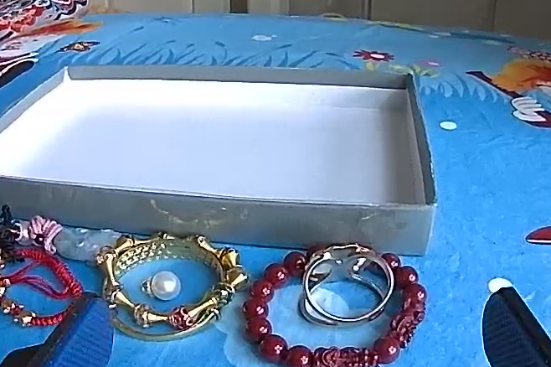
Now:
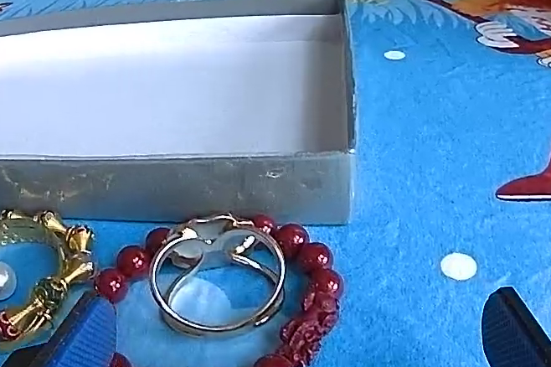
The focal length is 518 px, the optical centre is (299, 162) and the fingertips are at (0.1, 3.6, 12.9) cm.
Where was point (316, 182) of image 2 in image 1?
[405, 225]
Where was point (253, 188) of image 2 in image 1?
[358, 226]
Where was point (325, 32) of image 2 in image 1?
[394, 103]
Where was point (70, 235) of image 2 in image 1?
[221, 254]
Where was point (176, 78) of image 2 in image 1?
[272, 132]
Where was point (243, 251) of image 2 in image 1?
[357, 270]
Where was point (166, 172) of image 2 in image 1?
[292, 211]
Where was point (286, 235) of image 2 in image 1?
[386, 260]
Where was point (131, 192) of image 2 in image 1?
[263, 224]
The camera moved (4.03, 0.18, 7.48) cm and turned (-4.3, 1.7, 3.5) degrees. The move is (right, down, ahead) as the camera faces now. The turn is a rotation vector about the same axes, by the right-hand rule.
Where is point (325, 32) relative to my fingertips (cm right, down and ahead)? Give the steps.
Same point in image 1: (394, 103)
Lens distortion: small
Without the rotation = (394, 103) rotated by (4.3, -1.7, -3.5) degrees = (374, 58)
Disparity in x = 374 − 325 = 49 px
Pixels from centre = 374 − 299 = 75 px
Depth = (focal length × move right − pixels from centre × move ahead) ÷ disparity = (518 × 4.03 − 75 × 7.48) ÷ 49 = (2087.54 − 561) ÷ 49 = 1526.54 ÷ 49 = 31.2 cm
Right of the camera ≈ 1.6 cm
Down from the camera ≈ -8.0 cm
From the fingertips = (right, down, depth) − fingertips = (1.6, -8.0, 31.2) − (0.1, 3.6, 12.9) = (1.5, -11.6, 18.3) cm
Between the fingers? no
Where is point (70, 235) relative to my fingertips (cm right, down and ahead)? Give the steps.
Same point in image 1: (221, 254)
Lens distortion: too large to triangulate
Depth ≈ 17.4 cm
Right of the camera ≈ -8.3 cm
Down from the camera ≈ 2.6 cm
From the fingertips = (right, down, depth) − fingertips = (-8.3, 2.6, 17.4) − (0.1, 3.6, 12.9) = (-8.4, -1.0, 4.5) cm
Between the fingers? no
